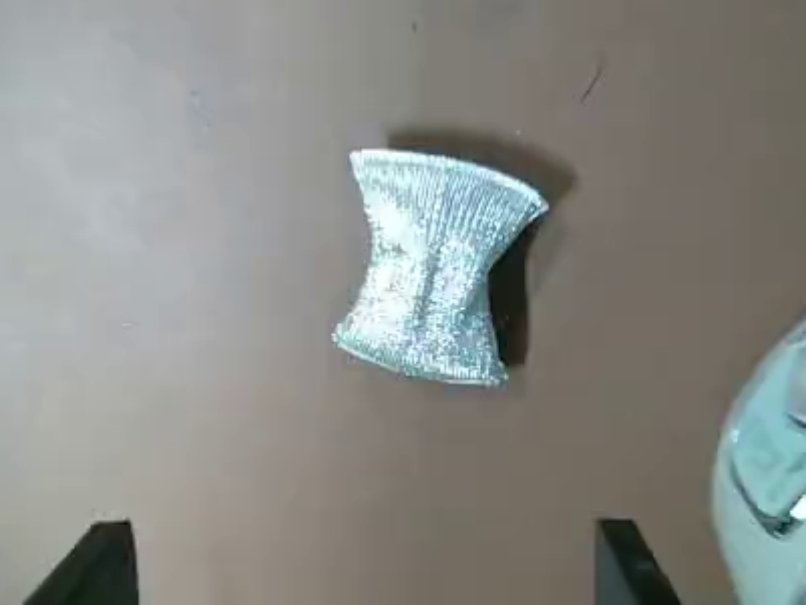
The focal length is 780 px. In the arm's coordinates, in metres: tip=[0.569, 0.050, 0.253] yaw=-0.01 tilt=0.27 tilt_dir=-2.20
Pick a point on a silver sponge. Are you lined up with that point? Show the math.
Silver sponge: pixel (445, 216)
Where the gripper would land: (474, 214)
Gap right in the picture: about -0.014 m
Gap up in the picture: about -0.001 m
Picture right, in the arm's axes = (cos(yaw), sin(yaw)) = (cos(-0.01), sin(-0.01)) = (1.000, -0.010)
Picture up, in the arm's axes = (-sin(yaw), cos(yaw)) = (0.010, 1.000)
Move = gap right * picture right + gap up * picture up = -0.014 * (1.000, -0.010) + (-0.001) * (0.010, 1.000) = (-0.014, -0.001) m
Target = tip + move = (0.569, 0.050) + (-0.014, -0.001) = (0.555, 0.049) m
Distance to move = sqrt((-0.014)^2 + (-0.001)^2) = 0.014 m
Lined up (within 0.02 m)? 0.014 < 0.02, so yes
